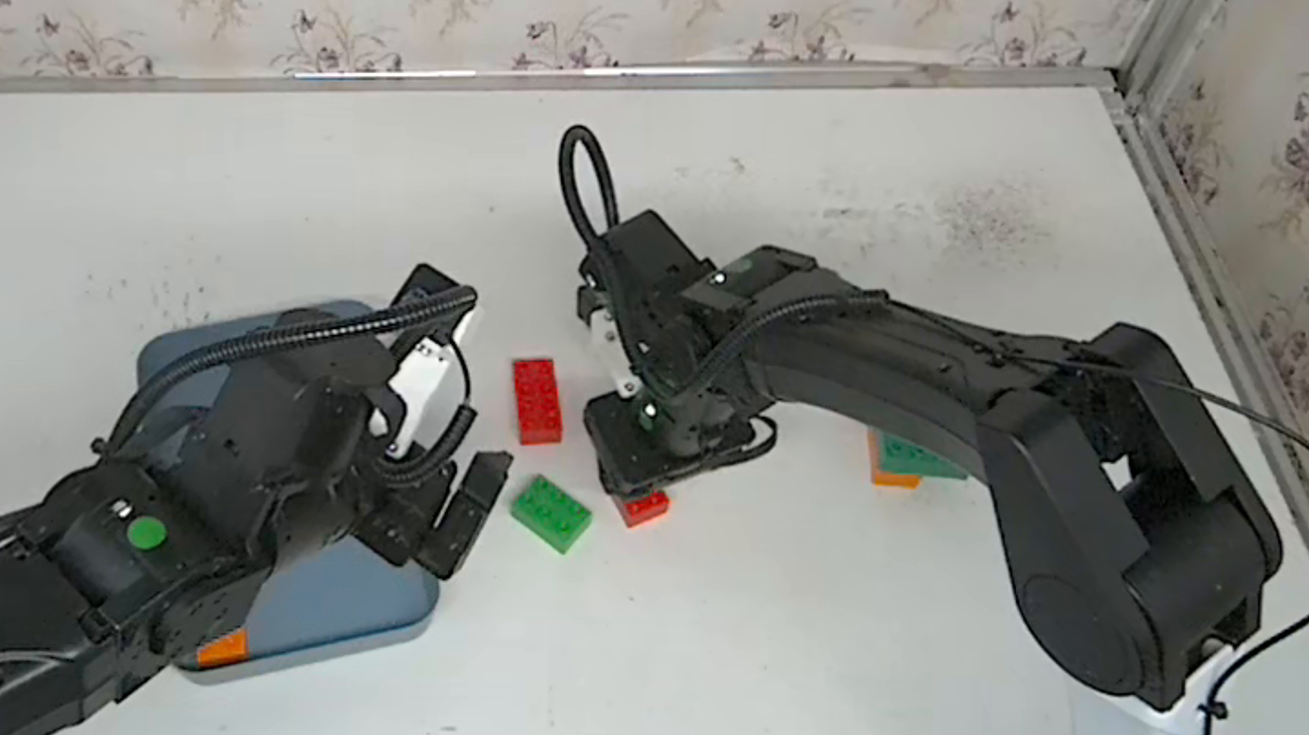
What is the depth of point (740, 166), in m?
1.18
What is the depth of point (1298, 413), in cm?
107.1
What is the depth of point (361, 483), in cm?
64.6
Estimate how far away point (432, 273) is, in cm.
66.9
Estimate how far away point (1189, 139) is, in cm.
123.0
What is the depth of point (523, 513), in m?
0.95
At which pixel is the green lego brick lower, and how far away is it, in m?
(543, 508), 0.944 m
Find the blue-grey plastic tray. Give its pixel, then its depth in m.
(330, 594), 0.911 m
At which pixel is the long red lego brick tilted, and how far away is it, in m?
(537, 393), 1.007 m
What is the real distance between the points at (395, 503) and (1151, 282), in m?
0.75
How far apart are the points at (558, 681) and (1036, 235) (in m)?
0.57
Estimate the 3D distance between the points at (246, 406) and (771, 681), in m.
0.50
